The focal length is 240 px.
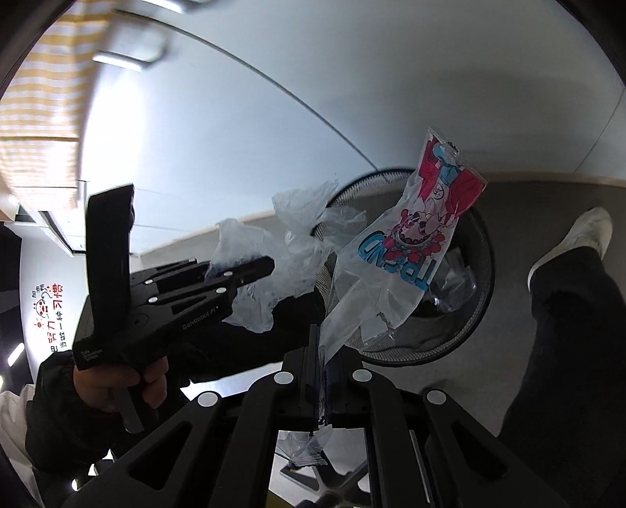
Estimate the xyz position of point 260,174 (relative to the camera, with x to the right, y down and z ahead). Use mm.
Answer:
(-100, -168, 412)

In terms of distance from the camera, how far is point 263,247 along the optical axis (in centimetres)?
17.4

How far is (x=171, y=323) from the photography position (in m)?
0.100

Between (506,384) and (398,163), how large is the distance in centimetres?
49.2

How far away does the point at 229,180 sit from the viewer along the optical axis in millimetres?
428

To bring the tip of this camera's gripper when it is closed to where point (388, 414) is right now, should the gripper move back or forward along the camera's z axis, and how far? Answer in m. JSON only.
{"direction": "back", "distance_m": 0.072}

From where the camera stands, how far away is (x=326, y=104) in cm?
21.6

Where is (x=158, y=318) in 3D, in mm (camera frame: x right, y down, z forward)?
(-78, 26, 100)

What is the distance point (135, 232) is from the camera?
81.5 cm

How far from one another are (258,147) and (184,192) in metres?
0.251

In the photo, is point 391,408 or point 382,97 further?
point 382,97

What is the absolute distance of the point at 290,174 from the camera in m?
0.416

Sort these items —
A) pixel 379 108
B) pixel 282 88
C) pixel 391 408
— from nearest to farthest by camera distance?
pixel 391 408 → pixel 282 88 → pixel 379 108

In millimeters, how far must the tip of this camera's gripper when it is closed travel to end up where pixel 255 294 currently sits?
69

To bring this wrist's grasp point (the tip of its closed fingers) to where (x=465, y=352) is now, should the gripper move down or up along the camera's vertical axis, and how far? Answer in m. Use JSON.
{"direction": "down", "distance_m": 0.142}

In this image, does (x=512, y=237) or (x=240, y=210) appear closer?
(x=512, y=237)

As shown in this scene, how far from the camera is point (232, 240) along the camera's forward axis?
0.520 ft

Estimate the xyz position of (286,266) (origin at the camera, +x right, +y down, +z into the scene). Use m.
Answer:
(-0.022, 0.000, 0.186)

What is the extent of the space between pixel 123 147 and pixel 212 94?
17.8 centimetres

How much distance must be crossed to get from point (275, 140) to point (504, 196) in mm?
438

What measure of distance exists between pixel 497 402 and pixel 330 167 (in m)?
0.590

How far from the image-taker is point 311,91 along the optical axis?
195 mm

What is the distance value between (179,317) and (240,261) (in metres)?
0.065

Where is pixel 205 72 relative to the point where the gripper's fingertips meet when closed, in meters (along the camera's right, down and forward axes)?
(-0.100, -0.213, 0.019)

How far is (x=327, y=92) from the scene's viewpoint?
0.195 m

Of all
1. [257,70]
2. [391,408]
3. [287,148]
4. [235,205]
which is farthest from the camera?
[235,205]

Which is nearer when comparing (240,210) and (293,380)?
(293,380)
